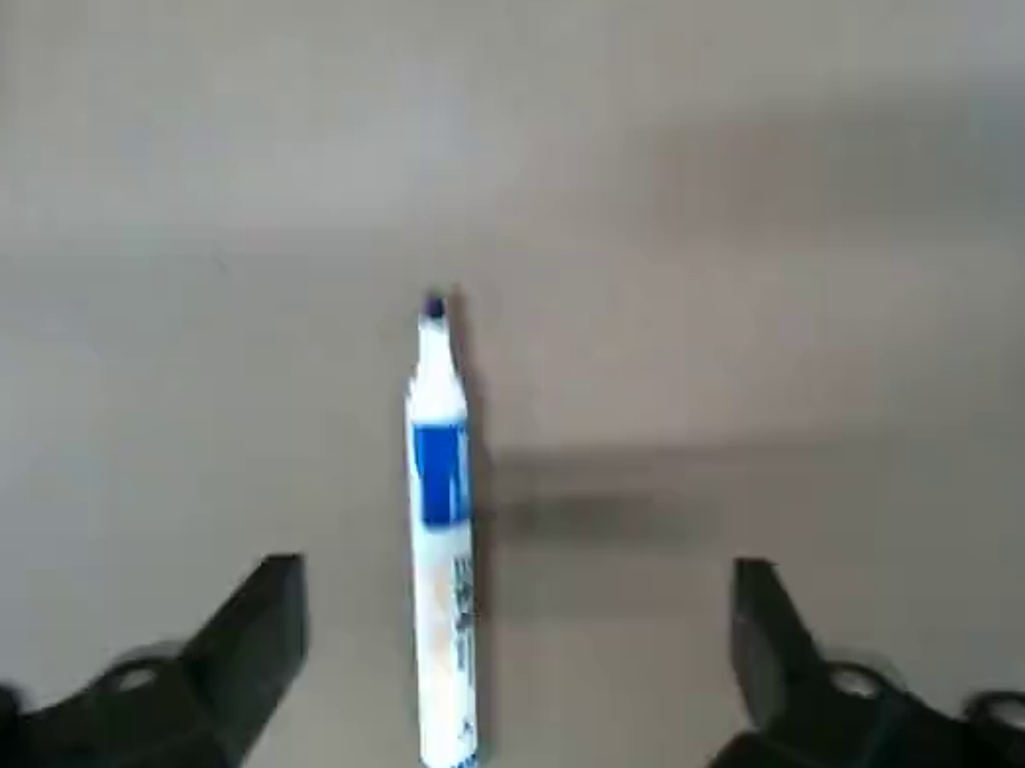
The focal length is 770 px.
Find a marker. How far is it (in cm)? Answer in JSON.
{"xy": [438, 490], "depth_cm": 18.6}
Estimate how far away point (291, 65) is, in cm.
18.6
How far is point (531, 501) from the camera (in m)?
0.20
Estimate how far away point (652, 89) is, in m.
0.17
